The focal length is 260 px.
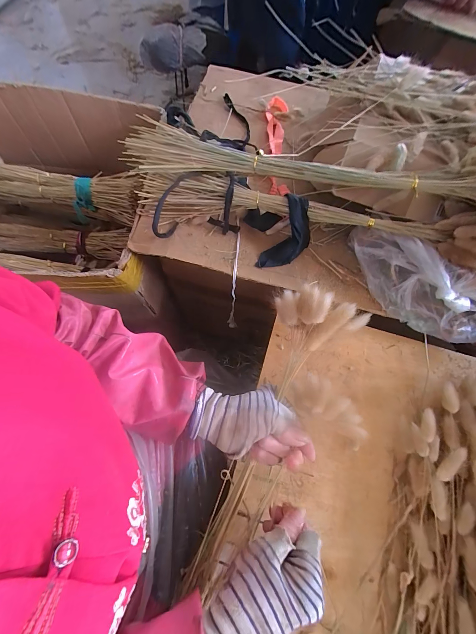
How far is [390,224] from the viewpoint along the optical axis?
34.9cm

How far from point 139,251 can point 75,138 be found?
0.545 meters

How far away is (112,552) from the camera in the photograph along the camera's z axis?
0.162 meters

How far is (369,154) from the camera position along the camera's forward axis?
1.189ft

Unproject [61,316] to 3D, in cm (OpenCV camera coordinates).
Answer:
(-18.0, -0.1, 26.7)

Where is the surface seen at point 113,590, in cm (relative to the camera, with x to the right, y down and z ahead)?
(-7.4, 16.4, 15.6)

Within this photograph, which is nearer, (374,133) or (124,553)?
(124,553)

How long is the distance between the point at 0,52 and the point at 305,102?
1.597 m

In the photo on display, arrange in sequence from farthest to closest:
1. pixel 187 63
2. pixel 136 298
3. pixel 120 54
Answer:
pixel 120 54 → pixel 187 63 → pixel 136 298

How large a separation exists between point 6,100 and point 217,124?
541mm

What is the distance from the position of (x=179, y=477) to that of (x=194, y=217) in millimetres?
381

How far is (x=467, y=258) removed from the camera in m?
0.318

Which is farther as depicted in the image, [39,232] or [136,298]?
[39,232]

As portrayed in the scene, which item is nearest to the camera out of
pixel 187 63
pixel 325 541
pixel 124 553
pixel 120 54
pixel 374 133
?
pixel 124 553

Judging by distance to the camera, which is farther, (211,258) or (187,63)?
(187,63)

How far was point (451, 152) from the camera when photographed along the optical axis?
1.187 ft

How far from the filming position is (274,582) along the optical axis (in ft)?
0.714

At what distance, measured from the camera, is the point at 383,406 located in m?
0.371

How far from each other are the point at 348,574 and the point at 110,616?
0.934ft

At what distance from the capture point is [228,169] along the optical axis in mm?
354

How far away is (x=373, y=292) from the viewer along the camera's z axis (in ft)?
1.285

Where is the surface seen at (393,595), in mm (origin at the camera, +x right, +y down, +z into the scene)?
(174, 313, 294)

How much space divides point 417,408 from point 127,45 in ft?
5.472
